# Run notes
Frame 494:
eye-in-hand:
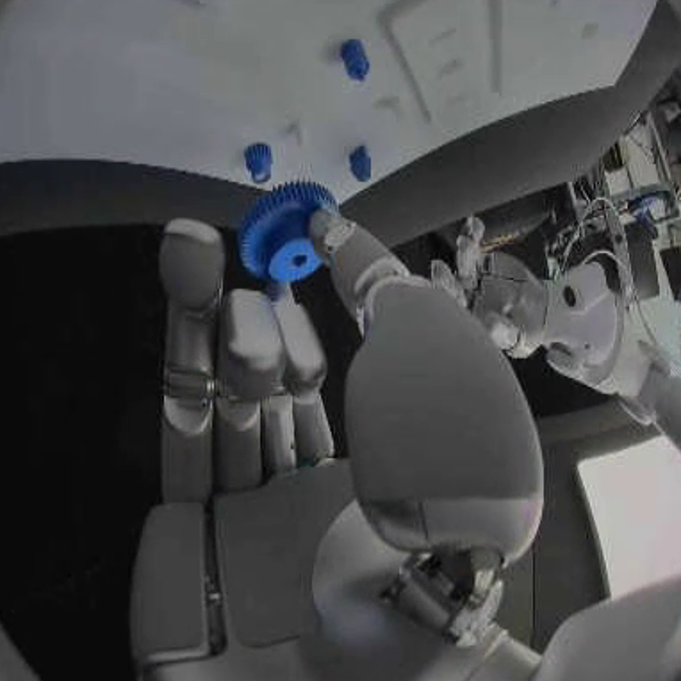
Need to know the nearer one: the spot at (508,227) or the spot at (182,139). It looks like the spot at (182,139) is nearer.
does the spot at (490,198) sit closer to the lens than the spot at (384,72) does no
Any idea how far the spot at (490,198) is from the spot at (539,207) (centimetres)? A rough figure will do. About 80 cm, straight-line.
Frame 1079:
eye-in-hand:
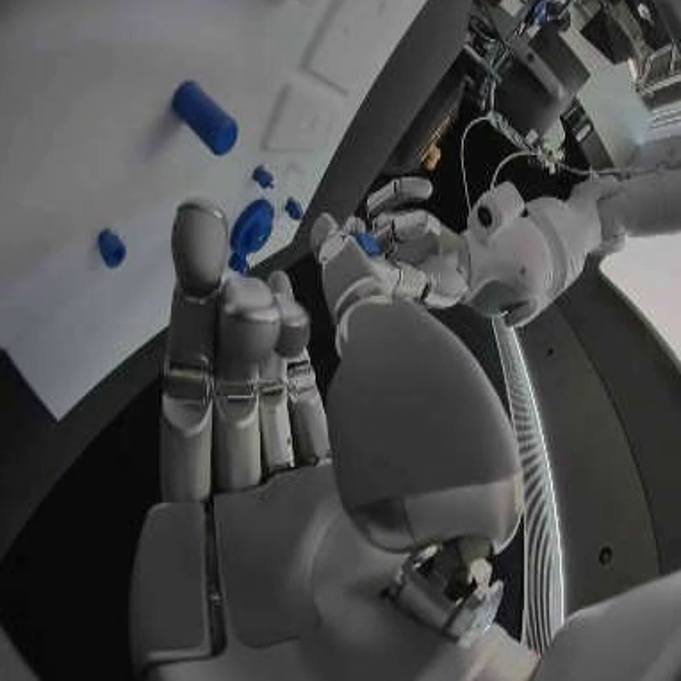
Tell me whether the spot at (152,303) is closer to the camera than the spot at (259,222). yes
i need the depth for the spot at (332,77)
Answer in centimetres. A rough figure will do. I'd estimate 17 cm.
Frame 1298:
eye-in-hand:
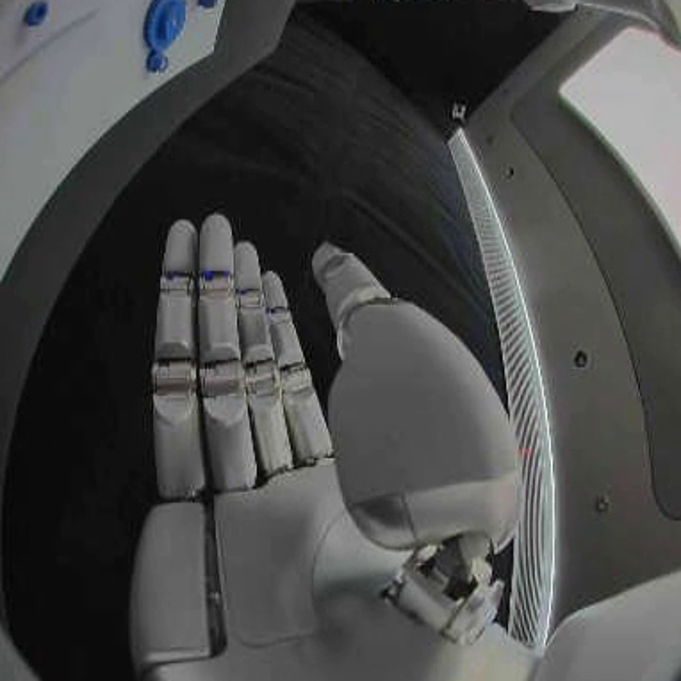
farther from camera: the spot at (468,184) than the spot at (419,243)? yes
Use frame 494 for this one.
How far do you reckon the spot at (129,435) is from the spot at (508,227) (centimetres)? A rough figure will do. Just about 164 cm.
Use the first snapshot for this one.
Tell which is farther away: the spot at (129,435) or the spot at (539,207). The spot at (539,207), I'd say.
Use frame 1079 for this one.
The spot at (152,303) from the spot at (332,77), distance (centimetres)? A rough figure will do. Roughly 23 cm in a straight line.
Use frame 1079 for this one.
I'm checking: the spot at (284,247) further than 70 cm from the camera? no
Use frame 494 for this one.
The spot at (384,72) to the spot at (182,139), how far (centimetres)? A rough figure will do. Looks like 14 cm.
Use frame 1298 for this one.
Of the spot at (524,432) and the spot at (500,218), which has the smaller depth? The spot at (524,432) is closer.
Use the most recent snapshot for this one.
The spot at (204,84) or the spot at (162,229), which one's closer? It's the spot at (204,84).
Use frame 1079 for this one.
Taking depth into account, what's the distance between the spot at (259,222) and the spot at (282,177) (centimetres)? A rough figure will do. Straight line: 5 cm.
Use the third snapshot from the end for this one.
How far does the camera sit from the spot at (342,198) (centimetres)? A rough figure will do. It's roughly 29 cm from the lens.
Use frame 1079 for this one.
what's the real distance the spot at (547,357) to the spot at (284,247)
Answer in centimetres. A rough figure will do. That's roughly 219 cm.
